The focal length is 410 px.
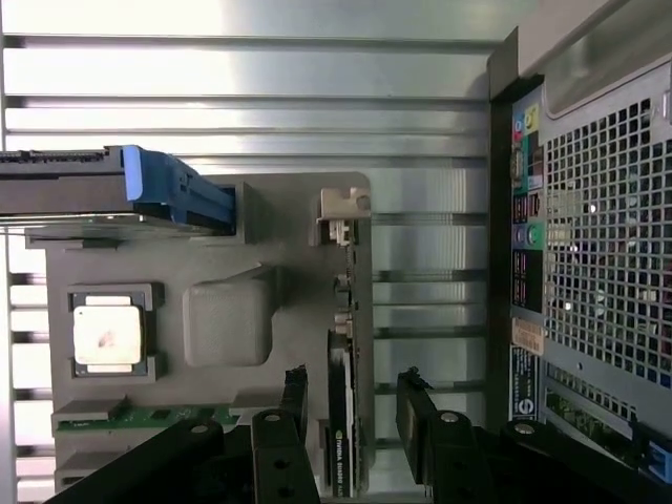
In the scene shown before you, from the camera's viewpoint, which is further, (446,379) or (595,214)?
(446,379)

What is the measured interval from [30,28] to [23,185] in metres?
0.229

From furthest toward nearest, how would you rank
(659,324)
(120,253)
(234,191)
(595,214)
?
(120,253)
(234,191)
(595,214)
(659,324)

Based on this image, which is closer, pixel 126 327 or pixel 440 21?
pixel 126 327

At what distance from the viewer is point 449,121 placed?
0.939 ft

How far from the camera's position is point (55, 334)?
0.274 metres

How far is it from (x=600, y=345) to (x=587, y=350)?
0.033 feet

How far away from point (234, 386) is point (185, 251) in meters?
0.098

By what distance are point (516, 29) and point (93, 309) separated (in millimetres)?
306

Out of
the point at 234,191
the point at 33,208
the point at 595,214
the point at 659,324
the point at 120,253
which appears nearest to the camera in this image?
the point at 33,208

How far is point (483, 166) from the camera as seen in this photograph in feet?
0.947

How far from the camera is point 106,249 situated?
27.4 cm

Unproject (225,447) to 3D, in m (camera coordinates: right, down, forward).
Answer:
(-0.026, 0.045, 0.097)

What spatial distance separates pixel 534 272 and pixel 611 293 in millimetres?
64

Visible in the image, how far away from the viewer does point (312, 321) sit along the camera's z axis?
0.928ft

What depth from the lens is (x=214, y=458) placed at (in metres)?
0.094

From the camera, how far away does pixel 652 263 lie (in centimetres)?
15.8

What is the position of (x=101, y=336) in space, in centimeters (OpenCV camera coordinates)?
(-14.9, 5.1, 26.1)

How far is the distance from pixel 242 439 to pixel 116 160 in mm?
92

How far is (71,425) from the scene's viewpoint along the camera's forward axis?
0.832 ft

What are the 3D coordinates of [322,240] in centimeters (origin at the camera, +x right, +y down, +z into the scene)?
(-0.8, -1.0, 25.8)

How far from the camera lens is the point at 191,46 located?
279mm

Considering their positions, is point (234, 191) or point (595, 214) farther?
point (234, 191)
